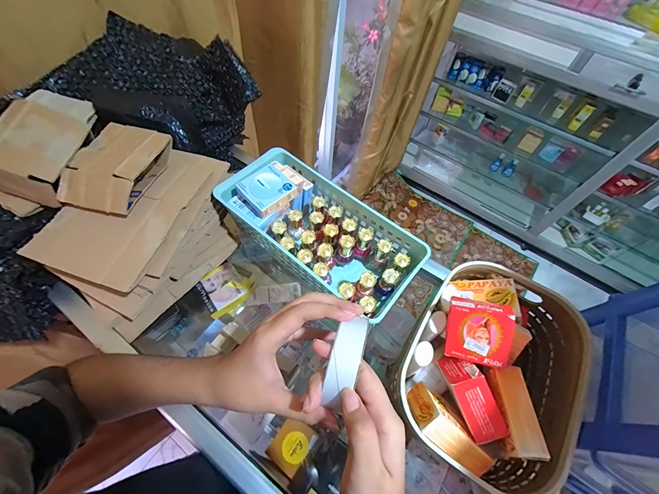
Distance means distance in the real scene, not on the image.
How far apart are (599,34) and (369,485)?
5.086 ft

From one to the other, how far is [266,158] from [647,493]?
1.750 feet

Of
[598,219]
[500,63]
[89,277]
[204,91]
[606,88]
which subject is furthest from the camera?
[598,219]

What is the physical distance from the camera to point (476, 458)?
0.848 feet

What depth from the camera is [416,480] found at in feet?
1.523

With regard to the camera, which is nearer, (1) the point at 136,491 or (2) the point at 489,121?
(1) the point at 136,491

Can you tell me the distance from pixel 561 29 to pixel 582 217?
2.886 ft

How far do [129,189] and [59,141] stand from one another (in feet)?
0.368

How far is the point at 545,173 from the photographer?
5.491 feet

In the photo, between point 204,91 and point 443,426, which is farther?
point 204,91

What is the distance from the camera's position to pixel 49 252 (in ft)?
1.149

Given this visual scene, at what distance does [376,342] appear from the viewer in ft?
1.727

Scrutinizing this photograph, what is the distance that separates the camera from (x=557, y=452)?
0.851 ft

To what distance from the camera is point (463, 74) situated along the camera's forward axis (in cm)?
131.1

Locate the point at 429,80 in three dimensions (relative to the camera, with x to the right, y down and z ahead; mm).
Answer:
(476, -790, 1313)

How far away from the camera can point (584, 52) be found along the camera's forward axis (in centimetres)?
100.0

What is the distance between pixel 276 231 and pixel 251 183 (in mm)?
76

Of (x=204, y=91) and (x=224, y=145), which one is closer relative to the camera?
(x=204, y=91)

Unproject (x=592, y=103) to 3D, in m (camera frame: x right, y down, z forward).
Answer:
(1.070, -0.585, 1.129)

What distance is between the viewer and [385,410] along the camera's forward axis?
0.200 meters

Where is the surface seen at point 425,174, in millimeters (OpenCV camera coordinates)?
(612, -462, 1758)

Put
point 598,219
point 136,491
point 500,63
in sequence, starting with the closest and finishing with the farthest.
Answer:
point 136,491 → point 500,63 → point 598,219

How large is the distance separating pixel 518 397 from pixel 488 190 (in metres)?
1.720
